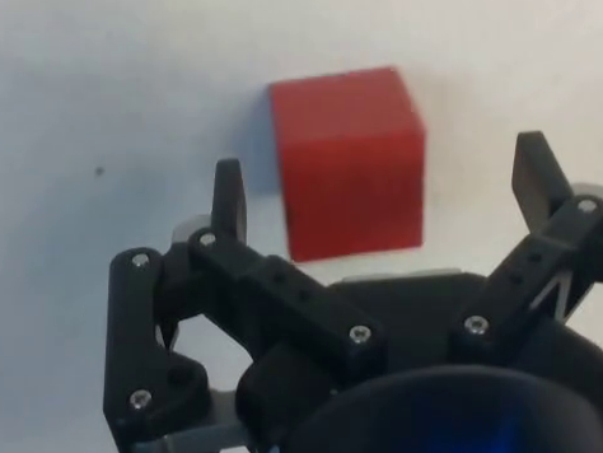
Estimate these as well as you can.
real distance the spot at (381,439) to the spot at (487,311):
3.7 cm
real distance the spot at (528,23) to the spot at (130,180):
16.2 cm
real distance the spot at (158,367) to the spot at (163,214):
18.1 cm
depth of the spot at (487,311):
13.6 cm
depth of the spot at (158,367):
14.6 cm
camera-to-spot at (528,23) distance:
29.3 cm
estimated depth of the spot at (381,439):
11.1 cm
